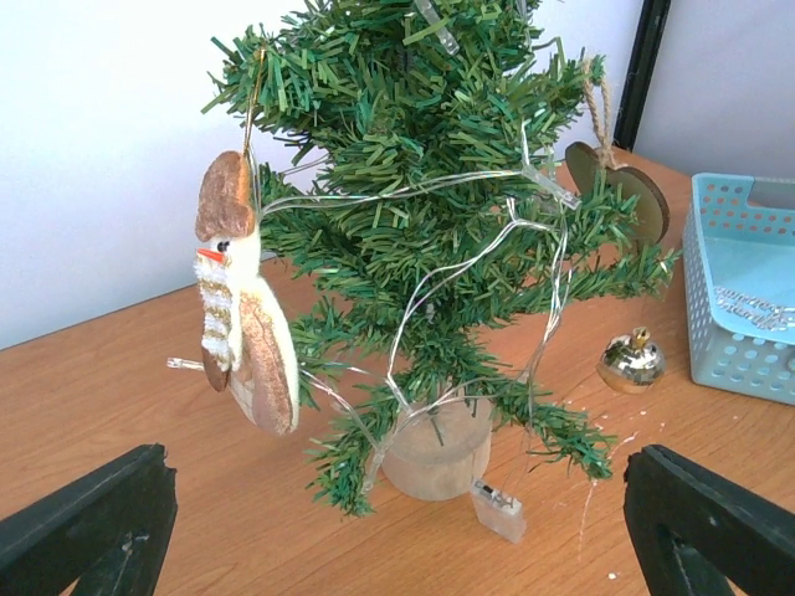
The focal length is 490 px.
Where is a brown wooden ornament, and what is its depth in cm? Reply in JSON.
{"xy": [652, 210], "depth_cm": 22.7}
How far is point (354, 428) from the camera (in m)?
0.25
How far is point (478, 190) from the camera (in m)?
0.21
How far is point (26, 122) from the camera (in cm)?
47.8
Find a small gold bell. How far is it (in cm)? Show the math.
Pixel: (630, 366)
Edges: (605, 381), (658, 345)
Size in pixels = √((658 - 605)² + (381 - 345)²) = 64 px
Real size ≈ 3.8 cm
Distance from the camera = focal length × real size / size in pixels = 490 × 3.8 / 64 = 29.1 cm
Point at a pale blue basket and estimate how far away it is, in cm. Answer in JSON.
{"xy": [738, 242], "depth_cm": 60.7}
